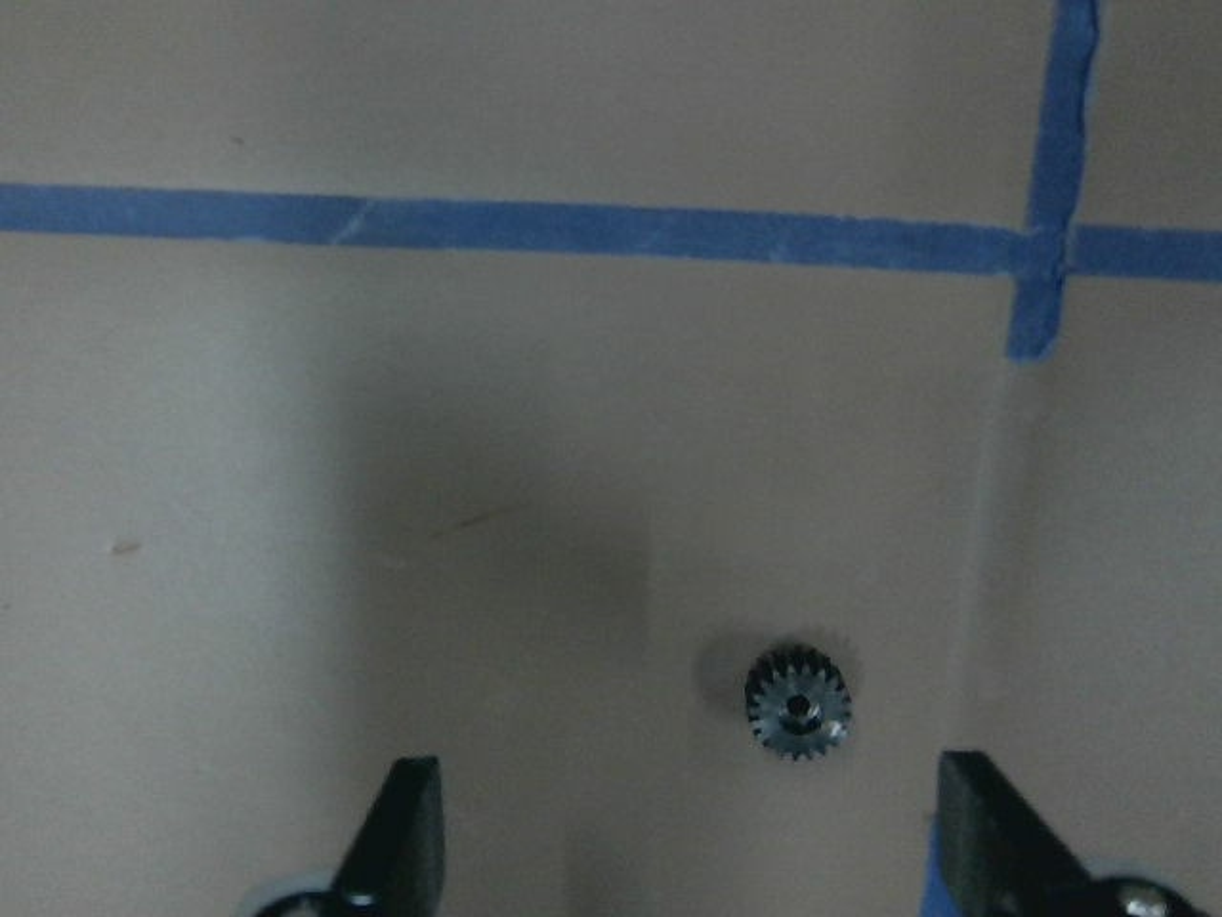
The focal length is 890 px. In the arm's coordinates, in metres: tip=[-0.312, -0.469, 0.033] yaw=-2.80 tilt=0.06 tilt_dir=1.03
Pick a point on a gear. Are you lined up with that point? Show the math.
Gear: at (799, 705)
Spot straight below the gripper: (681, 692)
Offset right in the image ≈ 0.025 m
Offset up in the image ≈ -0.001 m
Image right, in the arm's axes = (cos(yaw), sin(yaw)) = (cos(-2.80), sin(-2.80)) = (-0.942, -0.335)
Image up, in the arm's axes = (-sin(yaw), cos(yaw)) = (0.335, -0.942)
Move = offset right · image right + offset up · image up = 0.025 · (-0.942, -0.335) + (-0.001) · (0.335, -0.942) = (-0.024, -0.007) m
Goal = tip + move = (-0.312, -0.469) + (-0.024, -0.007) = (-0.336, -0.476) m
Distance to move = √((-0.024)² + (-0.007)²) = 0.025 m
Lined up (within 0.02 m)? 0.025 ≥ 0.02, so no
